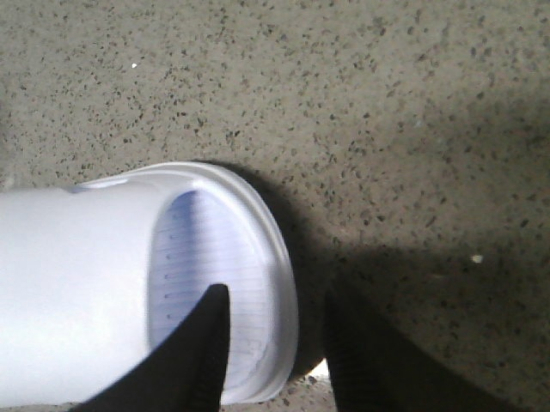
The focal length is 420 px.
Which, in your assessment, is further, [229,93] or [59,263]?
[229,93]

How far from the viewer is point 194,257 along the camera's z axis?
0.541ft

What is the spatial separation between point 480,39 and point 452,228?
0.068 m

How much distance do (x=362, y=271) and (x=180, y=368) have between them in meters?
0.097

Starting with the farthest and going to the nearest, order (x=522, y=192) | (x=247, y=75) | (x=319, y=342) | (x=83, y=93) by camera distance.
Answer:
1. (x=83, y=93)
2. (x=247, y=75)
3. (x=319, y=342)
4. (x=522, y=192)

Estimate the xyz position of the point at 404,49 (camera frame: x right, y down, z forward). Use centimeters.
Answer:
(4.8, -5.7, 16.3)

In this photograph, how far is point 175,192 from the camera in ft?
0.538

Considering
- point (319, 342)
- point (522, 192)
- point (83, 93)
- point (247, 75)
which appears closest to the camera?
point (522, 192)

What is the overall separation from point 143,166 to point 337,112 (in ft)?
0.337

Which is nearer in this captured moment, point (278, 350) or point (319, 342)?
point (278, 350)

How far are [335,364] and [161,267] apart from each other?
82 millimetres

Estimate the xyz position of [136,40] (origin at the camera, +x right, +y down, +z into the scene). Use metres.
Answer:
(-0.076, -0.084, 0.228)

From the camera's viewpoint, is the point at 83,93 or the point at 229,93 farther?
the point at 83,93

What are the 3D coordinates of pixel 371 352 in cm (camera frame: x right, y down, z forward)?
(1.7, 2.8, 7.7)

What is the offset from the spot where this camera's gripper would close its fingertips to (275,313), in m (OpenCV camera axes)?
(-0.002, 0.007, 0.023)

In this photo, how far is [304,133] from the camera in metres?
0.176

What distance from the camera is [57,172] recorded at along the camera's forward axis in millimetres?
240

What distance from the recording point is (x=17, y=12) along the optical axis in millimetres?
281

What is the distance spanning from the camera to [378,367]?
7.2 cm

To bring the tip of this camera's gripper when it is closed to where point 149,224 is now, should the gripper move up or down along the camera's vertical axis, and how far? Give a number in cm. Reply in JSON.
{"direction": "up", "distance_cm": 2.2}

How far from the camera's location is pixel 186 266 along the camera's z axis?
163mm

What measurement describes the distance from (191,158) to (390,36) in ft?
0.335

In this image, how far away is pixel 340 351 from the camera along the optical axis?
92mm

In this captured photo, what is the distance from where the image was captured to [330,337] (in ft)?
0.341

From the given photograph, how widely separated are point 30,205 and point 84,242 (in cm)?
3.6

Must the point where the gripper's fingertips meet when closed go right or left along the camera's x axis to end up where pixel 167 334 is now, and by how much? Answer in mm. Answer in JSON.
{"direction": "left", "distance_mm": 40}

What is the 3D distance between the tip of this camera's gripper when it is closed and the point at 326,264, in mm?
50
